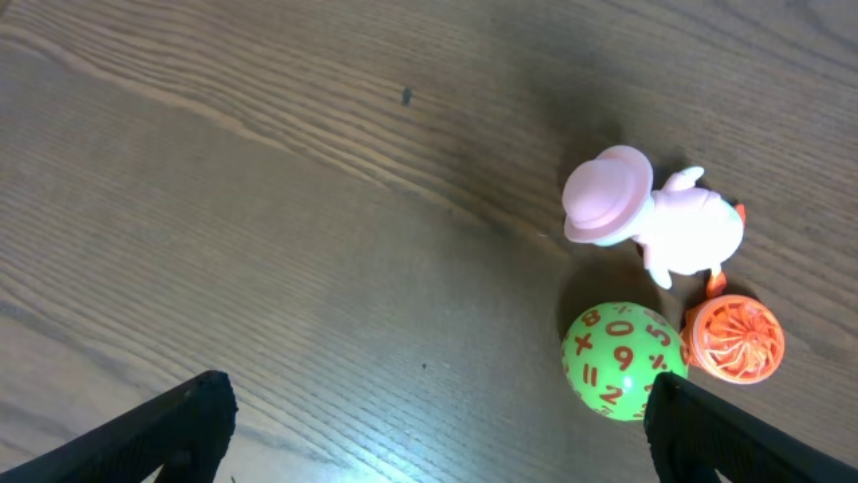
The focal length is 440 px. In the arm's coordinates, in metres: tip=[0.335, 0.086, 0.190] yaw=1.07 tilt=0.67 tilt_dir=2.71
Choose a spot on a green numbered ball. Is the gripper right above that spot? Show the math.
Green numbered ball: pixel (621, 342)
Where the gripper would land: (444, 356)
Offset right in the picture ≈ 0.094 m
Offset up in the picture ≈ 0.010 m
Picture right, in the arm's axes = (cos(yaw), sin(yaw)) = (cos(1.07), sin(1.07)) = (0.480, 0.877)
Picture up, in the arm's axes = (-sin(yaw), cos(yaw)) = (-0.877, 0.480)
Move = offset right × picture right + offset up × picture up = 0.094 × (0.480, 0.877) + 0.010 × (-0.877, 0.480) = (0.036, 0.087) m
Target = tip + move = (0.335, 0.086) + (0.036, 0.087) = (0.371, 0.173) m
Length of the move = √(0.036² + 0.087²) = 0.094 m
Lined up (within 0.02 m)? 0.094 ≥ 0.02, so no
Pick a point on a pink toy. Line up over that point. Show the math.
Pink toy: pixel (684, 223)
Where the gripper would land: (444, 356)
Offset right in the picture ≈ 0.143 m
Offset up in the picture ≈ 0.080 m
Picture right, in the arm's axes = (cos(yaw), sin(yaw)) = (cos(1.07), sin(1.07)) = (0.480, 0.877)
Picture up, in the arm's axes = (-sin(yaw), cos(yaw)) = (-0.877, 0.480)
Move = offset right × picture right + offset up × picture up = 0.143 × (0.480, 0.877) + 0.080 × (-0.877, 0.480) = (-0.002, 0.164) m
Target = tip + move = (0.335, 0.086) + (-0.002, 0.164) = (0.333, 0.250) m
Length of the move = √((-0.002)² + 0.164²) = 0.164 m
Lined up to begin with (within 0.02 m)? 0.164 ≥ 0.02, so no
